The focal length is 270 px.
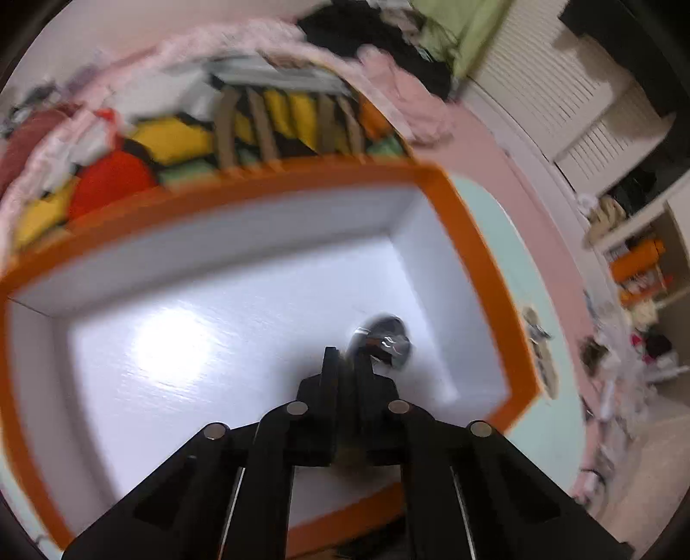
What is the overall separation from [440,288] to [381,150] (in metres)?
0.12

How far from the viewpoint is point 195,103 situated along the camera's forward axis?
0.12 metres

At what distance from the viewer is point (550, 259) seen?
546mm

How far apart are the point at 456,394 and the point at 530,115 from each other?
36.59 inches

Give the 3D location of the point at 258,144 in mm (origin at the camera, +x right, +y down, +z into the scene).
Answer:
(-53, -91, 143)

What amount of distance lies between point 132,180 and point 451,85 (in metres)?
0.96

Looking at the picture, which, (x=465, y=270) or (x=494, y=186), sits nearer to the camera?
(x=465, y=270)

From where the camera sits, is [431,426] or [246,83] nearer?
[431,426]

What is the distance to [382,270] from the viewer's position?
6.39 inches

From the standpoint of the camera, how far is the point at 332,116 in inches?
6.42

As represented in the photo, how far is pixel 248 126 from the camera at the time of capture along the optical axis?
136mm

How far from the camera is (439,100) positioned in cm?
52.0

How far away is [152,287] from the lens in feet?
0.39

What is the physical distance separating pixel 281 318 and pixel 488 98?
1.03 m

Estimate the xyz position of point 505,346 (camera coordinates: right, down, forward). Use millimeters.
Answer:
(78, 27, 110)

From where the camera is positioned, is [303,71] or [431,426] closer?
[431,426]

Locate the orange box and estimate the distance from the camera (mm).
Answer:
(475, 241), 116 mm

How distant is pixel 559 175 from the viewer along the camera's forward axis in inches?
22.43
